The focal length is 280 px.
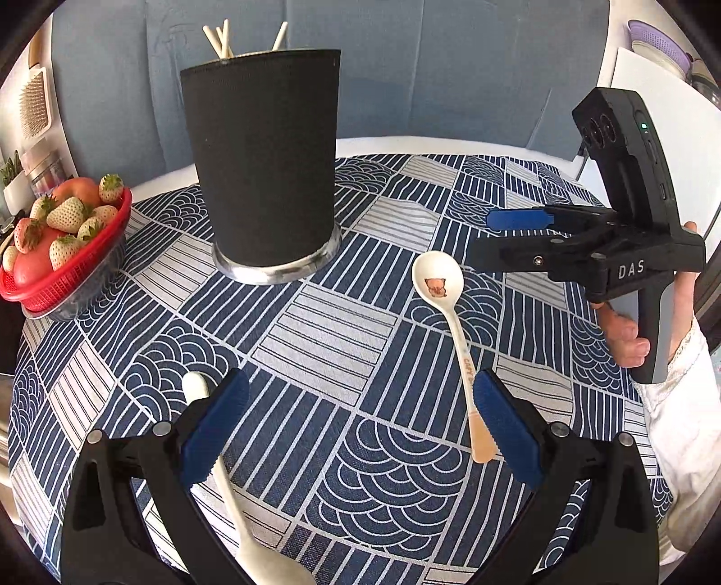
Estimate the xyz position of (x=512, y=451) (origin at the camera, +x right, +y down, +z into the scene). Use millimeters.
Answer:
(51, 53, 70)

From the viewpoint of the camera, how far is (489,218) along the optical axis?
8.44 inches

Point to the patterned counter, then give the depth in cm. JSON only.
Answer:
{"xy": [342, 333], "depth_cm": 18.1}

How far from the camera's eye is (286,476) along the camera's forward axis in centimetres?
11.9

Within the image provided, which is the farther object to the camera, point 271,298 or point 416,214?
point 416,214

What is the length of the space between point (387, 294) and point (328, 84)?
15.1cm

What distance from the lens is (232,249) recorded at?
19.2 centimetres

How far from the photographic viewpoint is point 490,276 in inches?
8.92

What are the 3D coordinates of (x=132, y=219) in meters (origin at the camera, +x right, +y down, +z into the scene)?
(-0.285, -0.092, 0.253)

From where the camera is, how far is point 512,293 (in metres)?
0.217

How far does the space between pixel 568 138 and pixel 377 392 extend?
810 millimetres

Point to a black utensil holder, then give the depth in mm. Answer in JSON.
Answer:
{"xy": [266, 157], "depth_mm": 139}

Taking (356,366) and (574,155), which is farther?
(574,155)

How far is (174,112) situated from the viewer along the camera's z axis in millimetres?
265

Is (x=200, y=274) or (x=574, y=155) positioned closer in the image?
(x=200, y=274)

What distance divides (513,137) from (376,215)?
471 mm

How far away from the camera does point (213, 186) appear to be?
0.504 ft

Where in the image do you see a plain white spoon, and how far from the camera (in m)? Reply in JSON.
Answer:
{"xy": [225, 477], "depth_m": 0.111}

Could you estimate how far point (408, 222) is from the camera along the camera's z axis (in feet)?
0.881

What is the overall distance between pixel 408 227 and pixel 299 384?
179 millimetres
